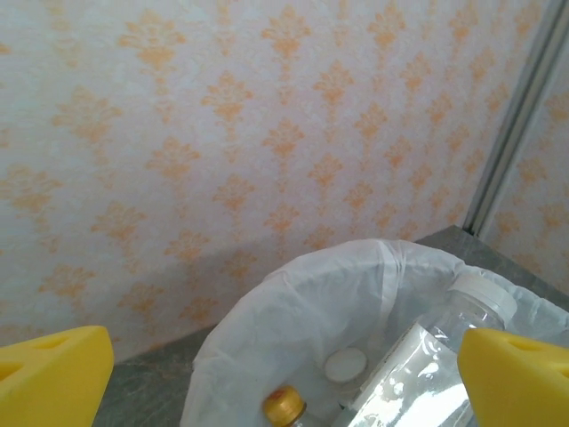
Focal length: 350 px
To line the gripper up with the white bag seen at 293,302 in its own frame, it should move 0.6 cm to the right and 8.6 cm down.
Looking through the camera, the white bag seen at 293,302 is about 23.9 cm away.
